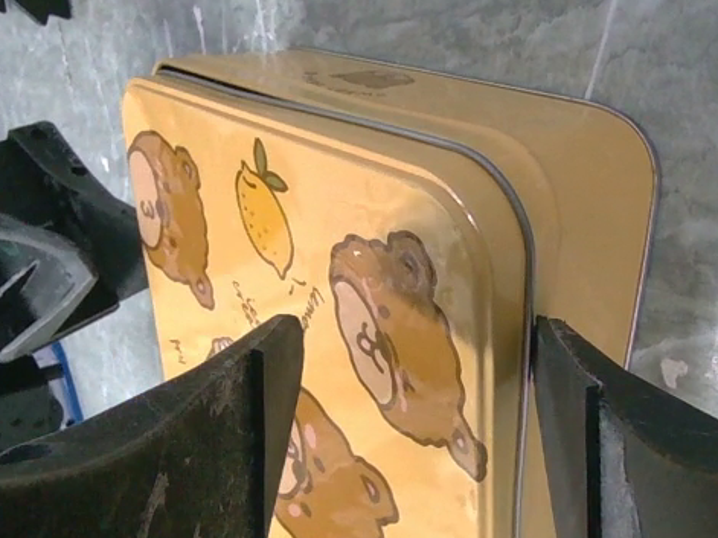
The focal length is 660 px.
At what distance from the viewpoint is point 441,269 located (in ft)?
0.45

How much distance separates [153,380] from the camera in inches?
22.38

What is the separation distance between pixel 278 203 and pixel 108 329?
501mm

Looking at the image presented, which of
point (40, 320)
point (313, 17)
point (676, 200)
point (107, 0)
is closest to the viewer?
point (676, 200)

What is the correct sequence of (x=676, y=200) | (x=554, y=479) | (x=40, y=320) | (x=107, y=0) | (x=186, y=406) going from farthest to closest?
(x=107, y=0), (x=40, y=320), (x=676, y=200), (x=554, y=479), (x=186, y=406)

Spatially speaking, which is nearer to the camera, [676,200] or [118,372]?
[676,200]

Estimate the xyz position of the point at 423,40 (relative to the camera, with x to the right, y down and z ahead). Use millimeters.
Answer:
(22, -76, 217)

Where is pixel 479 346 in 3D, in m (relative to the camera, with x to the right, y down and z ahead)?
(0.025, 0.016, 0.136)

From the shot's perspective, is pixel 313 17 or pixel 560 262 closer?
pixel 560 262

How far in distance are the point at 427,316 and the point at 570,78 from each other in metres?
0.08

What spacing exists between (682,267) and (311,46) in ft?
0.56

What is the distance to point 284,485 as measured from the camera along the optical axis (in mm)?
235

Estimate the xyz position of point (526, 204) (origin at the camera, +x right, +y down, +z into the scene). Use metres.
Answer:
(0.035, -0.013, 0.135)

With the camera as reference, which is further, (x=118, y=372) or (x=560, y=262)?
(x=118, y=372)

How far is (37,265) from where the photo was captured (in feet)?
0.97

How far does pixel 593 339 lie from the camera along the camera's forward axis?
166mm

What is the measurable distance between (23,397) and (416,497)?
333mm

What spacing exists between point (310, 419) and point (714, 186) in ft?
0.43

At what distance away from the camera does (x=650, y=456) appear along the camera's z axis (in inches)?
2.67

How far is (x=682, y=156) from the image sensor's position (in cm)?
15.7

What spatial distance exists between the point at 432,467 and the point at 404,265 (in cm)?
5.3

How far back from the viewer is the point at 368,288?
159 mm

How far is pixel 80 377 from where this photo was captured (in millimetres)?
783
